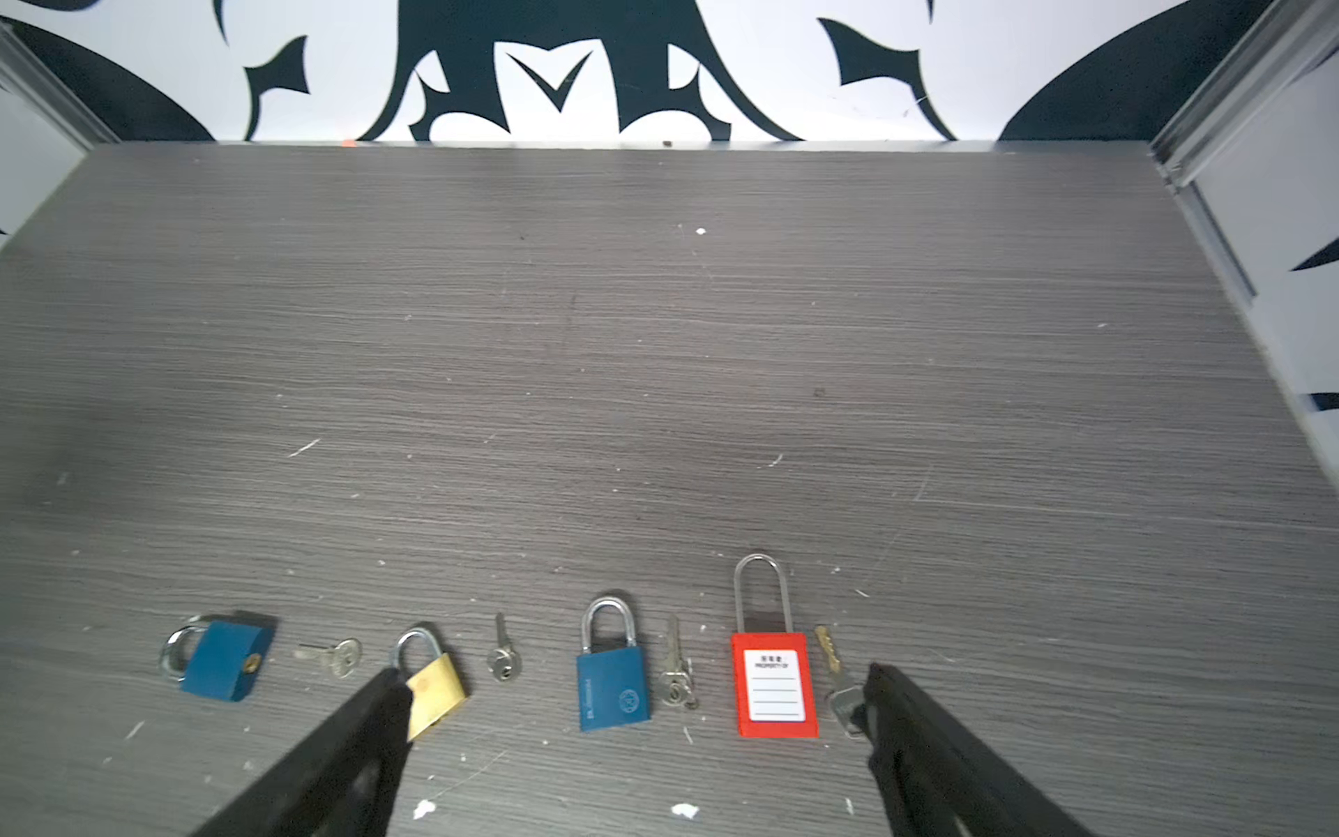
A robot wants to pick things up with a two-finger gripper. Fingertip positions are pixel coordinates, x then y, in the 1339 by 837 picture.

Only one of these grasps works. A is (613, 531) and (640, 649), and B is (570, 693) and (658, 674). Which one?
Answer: B

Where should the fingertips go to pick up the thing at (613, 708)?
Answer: [[563, 695], [666, 679]]

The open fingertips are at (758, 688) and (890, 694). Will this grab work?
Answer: No

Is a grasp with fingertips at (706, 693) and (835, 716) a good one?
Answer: Yes

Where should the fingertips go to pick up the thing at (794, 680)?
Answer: [[712, 684], [824, 683]]

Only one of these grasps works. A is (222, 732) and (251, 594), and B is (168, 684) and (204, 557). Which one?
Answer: A

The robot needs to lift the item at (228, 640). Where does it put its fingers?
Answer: [[197, 716], [248, 605]]

